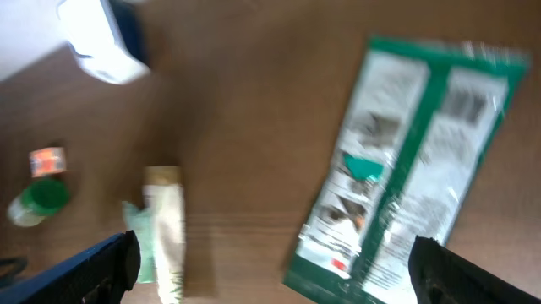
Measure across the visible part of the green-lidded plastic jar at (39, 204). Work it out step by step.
Real size ≈ 6.3 cm
Opposite edges: (26, 189), (49, 216)
Apparent size = √((49 − 26)² + (216 − 189)²) = 35 px
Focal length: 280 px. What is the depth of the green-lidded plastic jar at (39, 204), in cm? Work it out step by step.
Depth = focal length × real size ÷ apparent size = 280 × 6.3 ÷ 35 = 50.4 cm
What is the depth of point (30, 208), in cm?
49.5
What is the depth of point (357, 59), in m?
0.321
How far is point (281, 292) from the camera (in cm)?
34.4
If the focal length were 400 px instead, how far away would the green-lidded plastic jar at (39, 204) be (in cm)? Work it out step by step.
Depth = focal length × real size ÷ apparent size = 400 × 6.3 ÷ 35 = 72.0 cm
